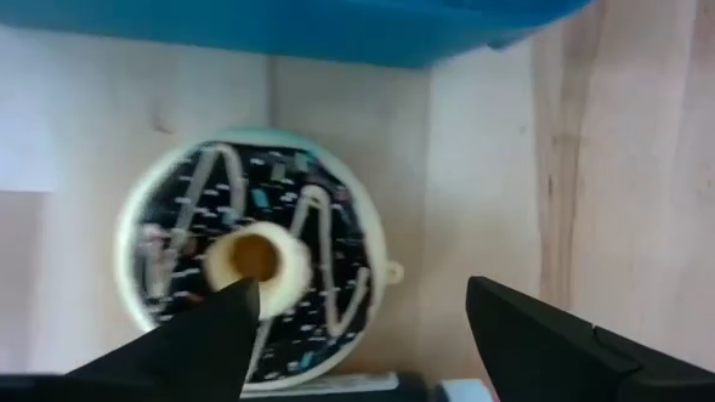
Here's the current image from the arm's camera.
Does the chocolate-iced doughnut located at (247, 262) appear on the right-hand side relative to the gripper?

No.

